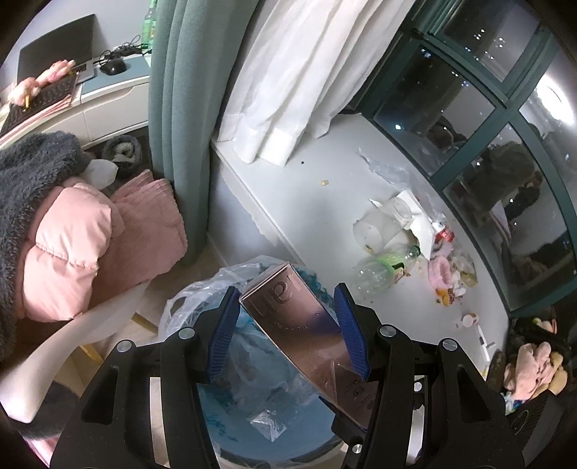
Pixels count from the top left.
Which of the point at x=414, y=289 and the point at x=242, y=230 is at the greater distance from the camera? point at x=242, y=230
For this photo, is the point at x=289, y=199 or the point at x=187, y=104 closer to the camera? point at x=187, y=104
I need the depth offset of the point at x=308, y=54 relative to the point at x=337, y=352, please. Report lengths in cm. Digits only. 19.6
